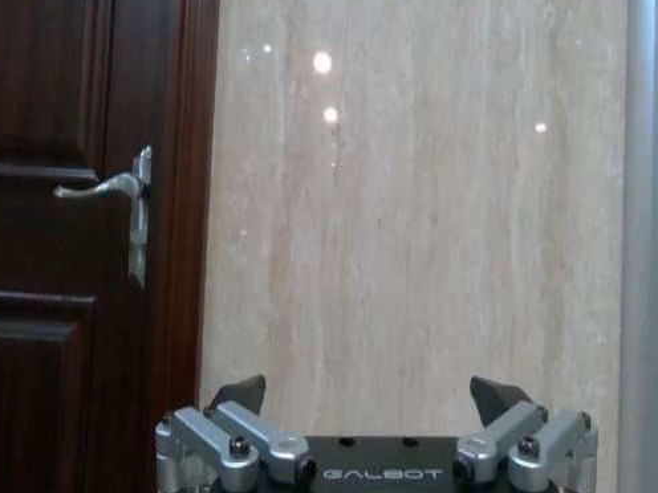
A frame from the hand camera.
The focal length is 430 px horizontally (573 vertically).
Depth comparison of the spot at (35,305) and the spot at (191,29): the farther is the spot at (35,305).
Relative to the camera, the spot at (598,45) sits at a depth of 48.5 centimetres.
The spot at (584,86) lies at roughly 48.3 centimetres from the camera.
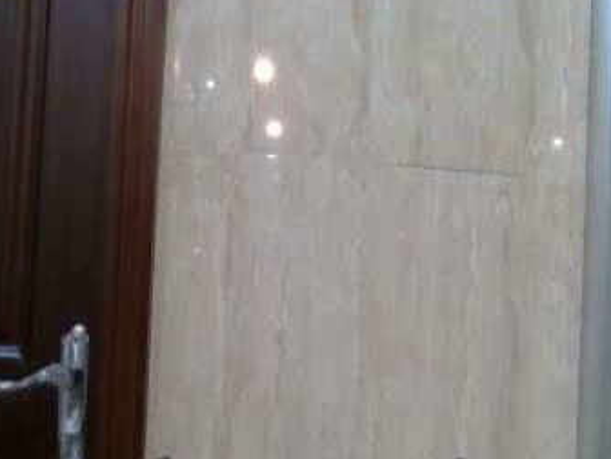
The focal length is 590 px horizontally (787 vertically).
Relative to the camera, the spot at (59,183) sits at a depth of 75.0 centimetres.
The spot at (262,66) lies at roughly 68.1 centimetres from the camera.
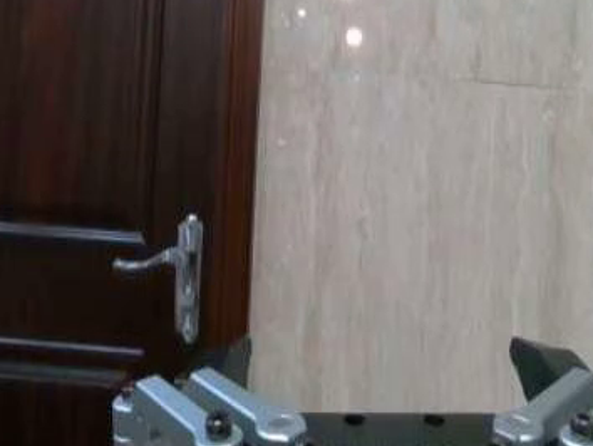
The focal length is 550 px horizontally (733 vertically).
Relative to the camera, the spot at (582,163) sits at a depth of 68.9 centimetres.
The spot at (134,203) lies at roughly 83.8 centimetres from the camera.
